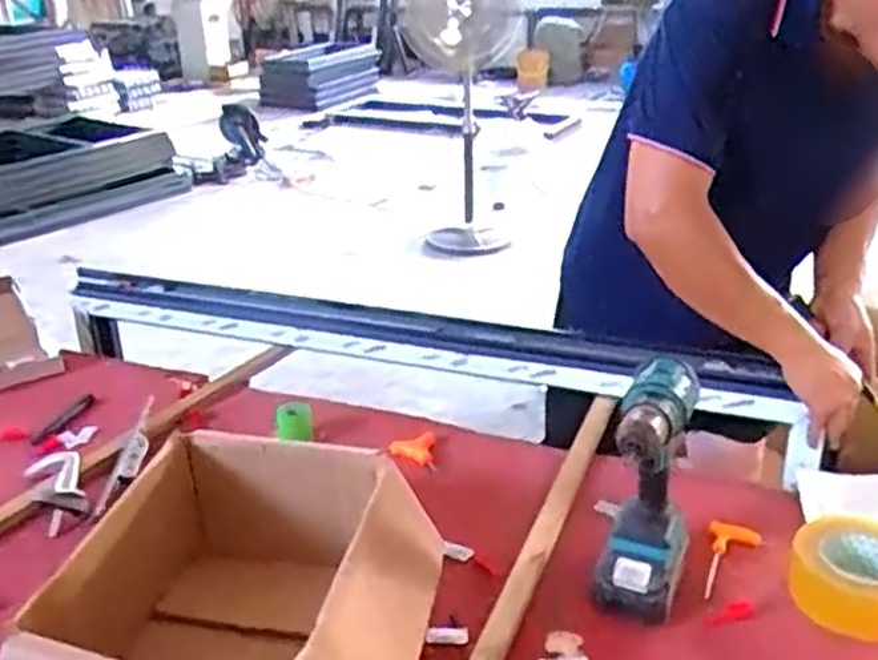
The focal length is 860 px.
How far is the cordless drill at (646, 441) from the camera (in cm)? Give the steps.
Edge pixels: (672, 357), (631, 613)
Actual span: about 24.6 cm
Span in pixels = sqrt((672 - 631)^2 + (613 - 357)^2) = 259 px
Distance = focal length * actual span / span in pixels = 860 * 24.6 / 259 = 81.7 cm
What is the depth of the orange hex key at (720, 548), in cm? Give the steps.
Edge pixels: (710, 522), (710, 597)
Actual span: about 7.9 cm
Span in pixels = 597 - 522 = 75 px
Distance = focal length * actual span / span in pixels = 860 * 7.9 / 75 = 90.6 cm
